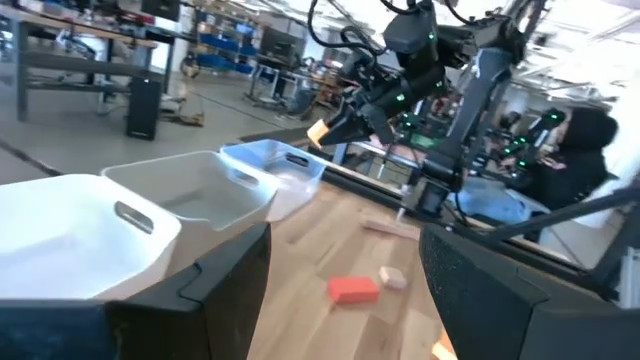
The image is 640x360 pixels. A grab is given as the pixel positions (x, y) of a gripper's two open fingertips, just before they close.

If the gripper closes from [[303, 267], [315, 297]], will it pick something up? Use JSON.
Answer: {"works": false, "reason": "misses"}

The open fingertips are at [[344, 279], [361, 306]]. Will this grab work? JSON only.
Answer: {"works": true}

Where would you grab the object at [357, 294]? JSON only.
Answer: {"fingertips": [[343, 273], [379, 314]]}

